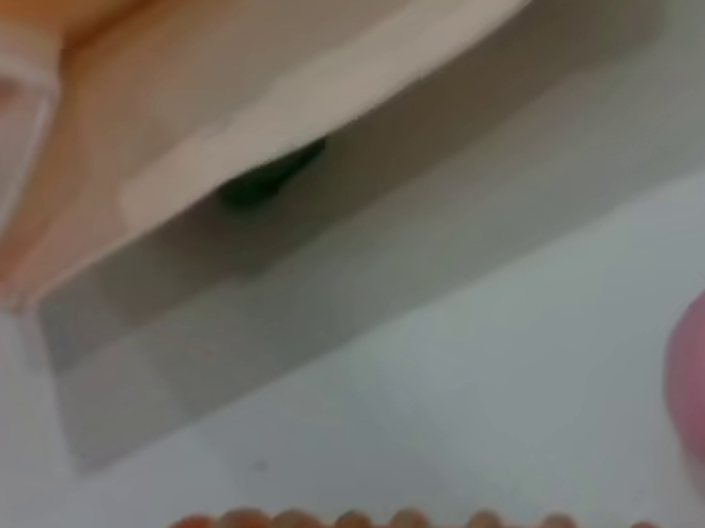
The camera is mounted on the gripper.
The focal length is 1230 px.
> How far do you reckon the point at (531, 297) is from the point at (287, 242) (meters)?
0.09
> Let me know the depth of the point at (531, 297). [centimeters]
37
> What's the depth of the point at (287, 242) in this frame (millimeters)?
416
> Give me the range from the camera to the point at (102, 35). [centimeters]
44
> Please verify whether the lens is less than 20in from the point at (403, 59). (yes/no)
yes
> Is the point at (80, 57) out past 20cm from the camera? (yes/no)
yes
